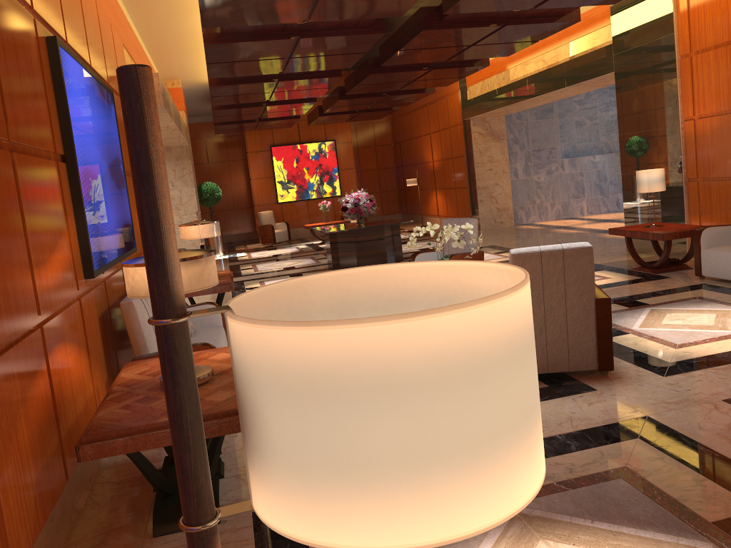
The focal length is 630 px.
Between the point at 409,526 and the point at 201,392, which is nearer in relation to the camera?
the point at 409,526

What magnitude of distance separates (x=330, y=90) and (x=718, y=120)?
11.8 meters

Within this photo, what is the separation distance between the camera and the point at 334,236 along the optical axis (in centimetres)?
1127

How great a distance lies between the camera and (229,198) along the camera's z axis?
825 inches

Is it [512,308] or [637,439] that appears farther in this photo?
[637,439]

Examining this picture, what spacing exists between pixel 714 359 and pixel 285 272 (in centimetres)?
828

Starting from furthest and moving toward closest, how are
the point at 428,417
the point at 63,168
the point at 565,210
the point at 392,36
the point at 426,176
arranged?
1. the point at 426,176
2. the point at 565,210
3. the point at 392,36
4. the point at 63,168
5. the point at 428,417

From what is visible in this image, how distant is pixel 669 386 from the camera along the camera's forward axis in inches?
161

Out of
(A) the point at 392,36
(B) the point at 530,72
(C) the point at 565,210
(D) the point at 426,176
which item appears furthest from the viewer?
(D) the point at 426,176

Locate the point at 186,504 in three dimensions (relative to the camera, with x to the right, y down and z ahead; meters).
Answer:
(-0.16, 0.23, 0.58)

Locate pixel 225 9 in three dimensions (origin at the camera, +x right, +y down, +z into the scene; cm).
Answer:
(-132, -226, 598)

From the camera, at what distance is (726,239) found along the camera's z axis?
7.14 meters

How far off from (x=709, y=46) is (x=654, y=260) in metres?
2.71

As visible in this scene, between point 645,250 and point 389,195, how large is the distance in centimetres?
1333

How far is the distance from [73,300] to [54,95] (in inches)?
48.1

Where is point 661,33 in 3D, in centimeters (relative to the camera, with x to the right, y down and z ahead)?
(395, -287, 845)

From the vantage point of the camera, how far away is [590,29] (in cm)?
1010

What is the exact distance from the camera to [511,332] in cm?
54

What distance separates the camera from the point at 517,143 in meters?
15.8

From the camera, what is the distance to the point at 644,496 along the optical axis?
111 inches

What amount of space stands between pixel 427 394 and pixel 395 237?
1103cm

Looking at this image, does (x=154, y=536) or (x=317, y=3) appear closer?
(x=154, y=536)

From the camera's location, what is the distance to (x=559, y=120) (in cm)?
1627
